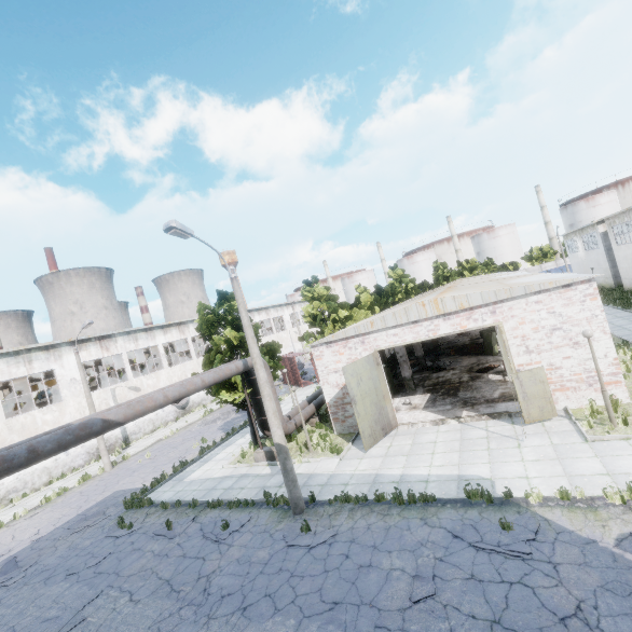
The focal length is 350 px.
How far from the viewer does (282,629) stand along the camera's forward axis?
25.2ft

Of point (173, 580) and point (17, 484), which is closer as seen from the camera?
point (173, 580)

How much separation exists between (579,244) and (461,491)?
51.0 m

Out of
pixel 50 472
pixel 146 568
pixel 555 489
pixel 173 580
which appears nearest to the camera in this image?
pixel 555 489

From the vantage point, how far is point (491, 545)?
8.43 metres

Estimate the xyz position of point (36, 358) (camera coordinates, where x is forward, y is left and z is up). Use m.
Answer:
(25.46, 20.95, -3.23)

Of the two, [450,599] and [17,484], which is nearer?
[450,599]

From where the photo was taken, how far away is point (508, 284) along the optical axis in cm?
1728

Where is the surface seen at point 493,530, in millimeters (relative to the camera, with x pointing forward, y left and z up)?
(8836, -4479, -5432)

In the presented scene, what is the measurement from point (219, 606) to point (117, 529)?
8.62 metres

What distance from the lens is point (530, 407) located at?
1364 centimetres

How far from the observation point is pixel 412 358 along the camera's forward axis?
32.6 metres

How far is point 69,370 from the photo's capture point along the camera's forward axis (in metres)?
27.3

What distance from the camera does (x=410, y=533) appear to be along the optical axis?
31.4 feet

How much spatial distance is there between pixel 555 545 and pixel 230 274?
11503mm

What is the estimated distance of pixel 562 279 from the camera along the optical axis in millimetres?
13847

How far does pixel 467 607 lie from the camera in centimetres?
702

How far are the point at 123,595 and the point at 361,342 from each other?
42.3 ft

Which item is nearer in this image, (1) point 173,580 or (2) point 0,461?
(2) point 0,461

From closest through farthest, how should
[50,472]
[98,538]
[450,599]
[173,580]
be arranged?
[450,599] < [173,580] < [98,538] < [50,472]

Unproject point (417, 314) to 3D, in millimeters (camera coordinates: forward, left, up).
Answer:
(15995, -4680, 48)

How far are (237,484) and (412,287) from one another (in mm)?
54363

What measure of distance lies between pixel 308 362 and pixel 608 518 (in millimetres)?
43447
